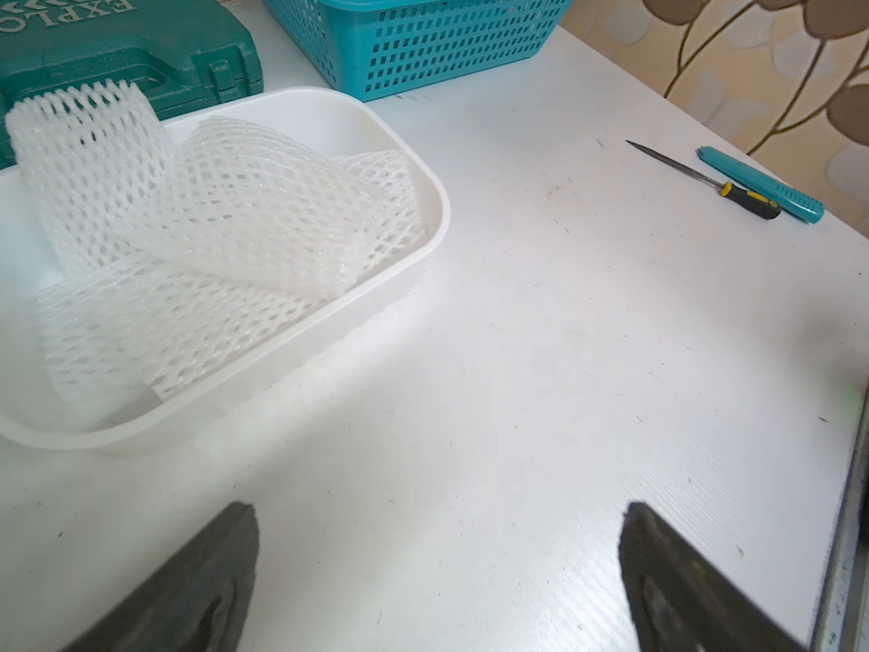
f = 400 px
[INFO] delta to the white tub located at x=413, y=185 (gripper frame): Left 0.7 inches, up 1.1 inches and forward 8.1 inches.
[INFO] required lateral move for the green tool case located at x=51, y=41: Left.
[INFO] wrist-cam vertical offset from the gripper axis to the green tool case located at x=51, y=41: Up 4.3 inches.
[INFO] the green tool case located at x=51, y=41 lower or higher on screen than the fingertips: Higher.
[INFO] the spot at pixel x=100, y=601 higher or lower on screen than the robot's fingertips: Lower.
